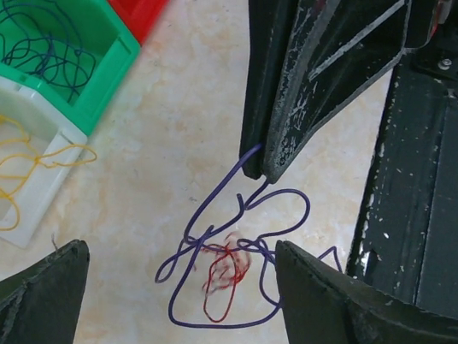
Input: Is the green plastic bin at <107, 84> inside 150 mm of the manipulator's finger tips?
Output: no
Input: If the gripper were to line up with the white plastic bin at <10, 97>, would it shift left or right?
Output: left
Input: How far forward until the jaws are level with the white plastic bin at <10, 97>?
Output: 20 cm
